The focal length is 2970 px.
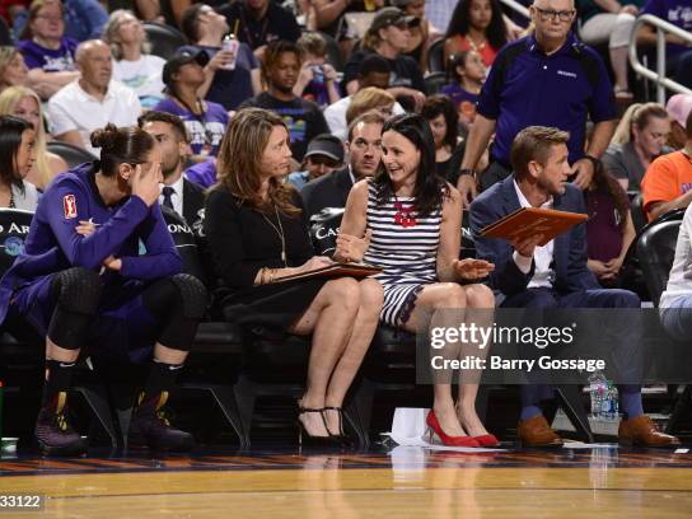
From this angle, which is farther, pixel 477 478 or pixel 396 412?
pixel 396 412

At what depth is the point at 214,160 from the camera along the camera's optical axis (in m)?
17.5

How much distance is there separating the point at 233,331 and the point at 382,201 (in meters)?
1.15

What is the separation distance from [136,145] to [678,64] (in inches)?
488

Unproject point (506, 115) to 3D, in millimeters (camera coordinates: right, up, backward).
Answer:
(859, 771, -15867)

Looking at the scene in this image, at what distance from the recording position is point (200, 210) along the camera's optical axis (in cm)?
1458

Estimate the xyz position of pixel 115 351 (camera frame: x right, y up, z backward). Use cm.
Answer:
(-97, -39, -1254)

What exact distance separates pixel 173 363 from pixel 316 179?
371 centimetres

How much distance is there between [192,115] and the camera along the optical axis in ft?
62.6

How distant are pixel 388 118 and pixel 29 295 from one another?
11.4 ft

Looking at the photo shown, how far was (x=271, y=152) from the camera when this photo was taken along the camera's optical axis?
13492 millimetres

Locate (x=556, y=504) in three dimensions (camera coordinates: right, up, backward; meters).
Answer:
(0.63, -0.73, -8.84)

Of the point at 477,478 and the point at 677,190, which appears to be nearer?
the point at 477,478

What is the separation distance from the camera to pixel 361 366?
44.5 feet

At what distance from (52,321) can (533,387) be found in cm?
252

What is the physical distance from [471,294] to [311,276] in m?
0.73

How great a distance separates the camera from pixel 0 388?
1231 centimetres

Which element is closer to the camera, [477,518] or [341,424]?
[477,518]

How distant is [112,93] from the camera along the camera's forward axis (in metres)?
19.5

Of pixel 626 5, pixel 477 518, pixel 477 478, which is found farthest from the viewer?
pixel 626 5

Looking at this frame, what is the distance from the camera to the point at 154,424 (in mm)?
12172

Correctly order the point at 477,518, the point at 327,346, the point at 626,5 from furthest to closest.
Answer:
the point at 626,5, the point at 327,346, the point at 477,518

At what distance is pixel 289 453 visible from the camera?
12.1 meters
